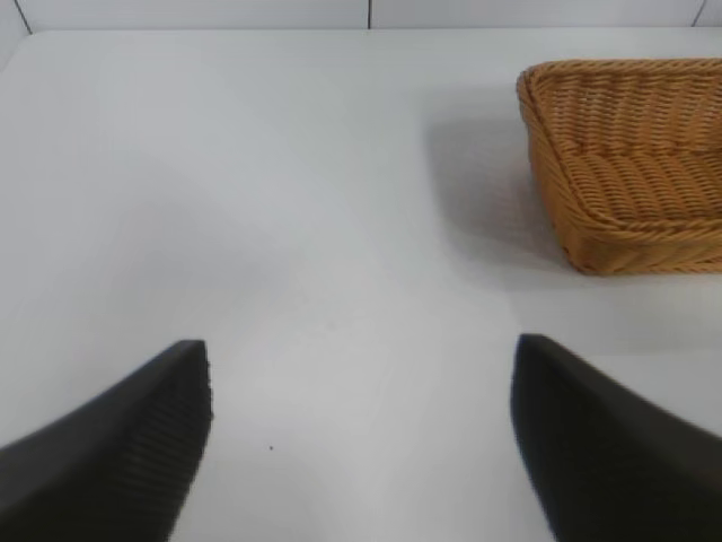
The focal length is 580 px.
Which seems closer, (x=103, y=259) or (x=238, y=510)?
(x=238, y=510)

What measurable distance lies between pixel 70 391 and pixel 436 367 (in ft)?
0.803

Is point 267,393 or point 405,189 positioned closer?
point 267,393

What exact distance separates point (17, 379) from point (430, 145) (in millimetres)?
387

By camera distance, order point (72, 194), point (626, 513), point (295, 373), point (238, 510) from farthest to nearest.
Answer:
point (72, 194)
point (295, 373)
point (238, 510)
point (626, 513)

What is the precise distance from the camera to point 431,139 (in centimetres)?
56.4

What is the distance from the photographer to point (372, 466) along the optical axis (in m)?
0.362

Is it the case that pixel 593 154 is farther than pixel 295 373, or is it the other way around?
pixel 593 154

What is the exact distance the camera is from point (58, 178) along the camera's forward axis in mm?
515

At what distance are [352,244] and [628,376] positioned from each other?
226 mm

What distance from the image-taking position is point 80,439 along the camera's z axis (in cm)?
7.9

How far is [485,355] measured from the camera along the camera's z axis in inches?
16.36

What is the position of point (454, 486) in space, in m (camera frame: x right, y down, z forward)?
(0.052, 0.140, 0.357)

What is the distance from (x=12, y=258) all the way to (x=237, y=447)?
0.246m

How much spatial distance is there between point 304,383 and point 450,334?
11.1 centimetres

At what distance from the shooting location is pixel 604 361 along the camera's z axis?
416 mm

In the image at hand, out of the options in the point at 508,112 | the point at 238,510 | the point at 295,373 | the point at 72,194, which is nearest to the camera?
the point at 238,510

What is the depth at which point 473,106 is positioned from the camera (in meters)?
0.598

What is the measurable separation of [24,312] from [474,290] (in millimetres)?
333

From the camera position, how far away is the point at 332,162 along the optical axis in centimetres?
54.0

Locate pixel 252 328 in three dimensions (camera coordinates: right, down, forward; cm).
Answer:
(-8.4, 5.2, 42.3)

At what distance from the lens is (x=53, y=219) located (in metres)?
0.485

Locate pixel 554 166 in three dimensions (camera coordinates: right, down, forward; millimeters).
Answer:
(134, -64, 422)
